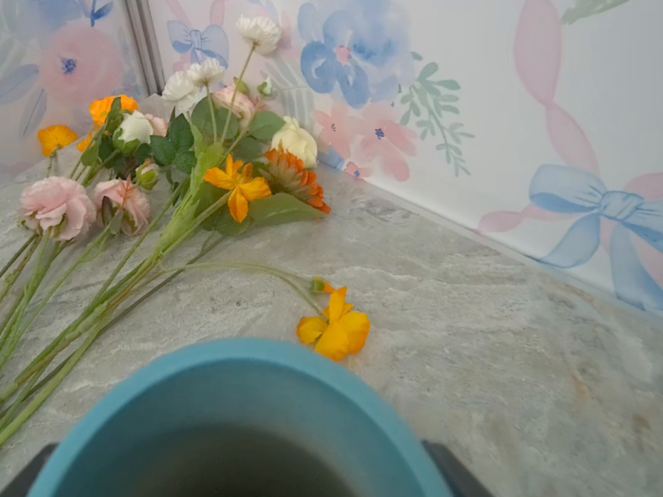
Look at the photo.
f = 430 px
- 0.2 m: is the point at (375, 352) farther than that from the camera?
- yep
